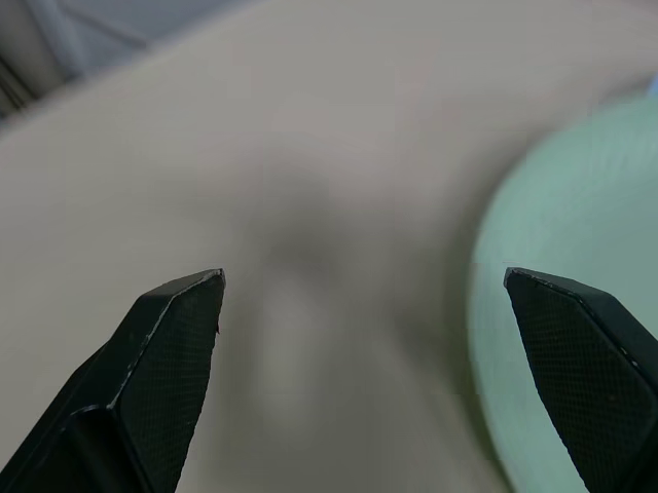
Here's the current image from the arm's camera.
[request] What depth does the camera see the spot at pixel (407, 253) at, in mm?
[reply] Depth: 150 millimetres.
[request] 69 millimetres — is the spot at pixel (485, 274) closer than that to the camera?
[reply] no
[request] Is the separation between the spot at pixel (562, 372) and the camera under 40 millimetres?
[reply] no
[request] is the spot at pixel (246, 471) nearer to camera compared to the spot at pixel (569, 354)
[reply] no
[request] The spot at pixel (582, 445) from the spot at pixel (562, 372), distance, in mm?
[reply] Roughly 13 millimetres in a straight line.
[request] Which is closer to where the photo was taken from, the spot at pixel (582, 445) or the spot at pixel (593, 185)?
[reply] The spot at pixel (582, 445).
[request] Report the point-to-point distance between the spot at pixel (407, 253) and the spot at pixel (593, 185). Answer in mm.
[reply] Estimated: 93 millimetres.
